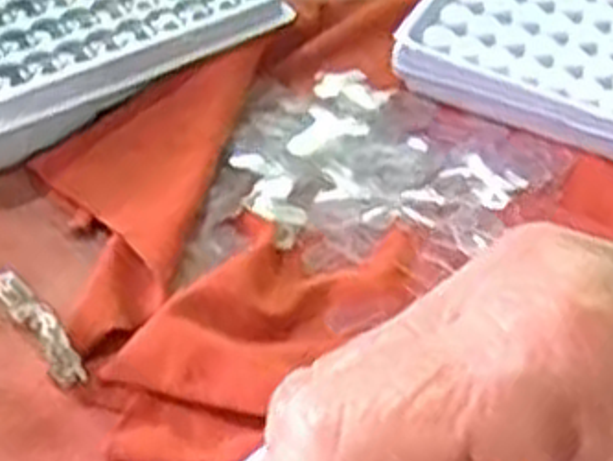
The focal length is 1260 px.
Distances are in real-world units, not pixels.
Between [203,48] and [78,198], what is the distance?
0.07 m

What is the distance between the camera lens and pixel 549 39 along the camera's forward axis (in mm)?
463

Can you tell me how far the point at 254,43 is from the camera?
1.491 ft

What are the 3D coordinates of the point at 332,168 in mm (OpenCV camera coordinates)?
(9, -21, 421)

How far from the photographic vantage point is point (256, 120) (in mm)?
437

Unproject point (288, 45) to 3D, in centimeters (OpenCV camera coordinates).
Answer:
(-0.7, -6.9, 46.8)

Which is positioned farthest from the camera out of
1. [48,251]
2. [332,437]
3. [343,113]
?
[343,113]

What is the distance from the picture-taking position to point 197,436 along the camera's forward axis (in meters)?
0.34

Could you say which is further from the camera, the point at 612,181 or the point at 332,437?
the point at 612,181

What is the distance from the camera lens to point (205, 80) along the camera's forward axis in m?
0.44

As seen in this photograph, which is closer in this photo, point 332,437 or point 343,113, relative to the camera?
point 332,437

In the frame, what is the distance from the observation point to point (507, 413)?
0.649 feet

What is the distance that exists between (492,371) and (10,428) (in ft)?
0.60

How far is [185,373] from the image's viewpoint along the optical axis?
34.6cm

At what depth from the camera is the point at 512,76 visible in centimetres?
44.5

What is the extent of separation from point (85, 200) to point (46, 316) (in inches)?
2.54

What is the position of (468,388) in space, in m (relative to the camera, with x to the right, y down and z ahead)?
(0.026, 0.025, 0.200)

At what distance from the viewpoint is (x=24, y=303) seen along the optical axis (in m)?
0.36

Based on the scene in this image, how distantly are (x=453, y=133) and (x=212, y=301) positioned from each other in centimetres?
12.6

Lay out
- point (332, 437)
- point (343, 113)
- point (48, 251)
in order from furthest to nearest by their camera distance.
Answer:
point (343, 113), point (48, 251), point (332, 437)

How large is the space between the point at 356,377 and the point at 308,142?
229mm

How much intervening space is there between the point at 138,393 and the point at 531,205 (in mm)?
146
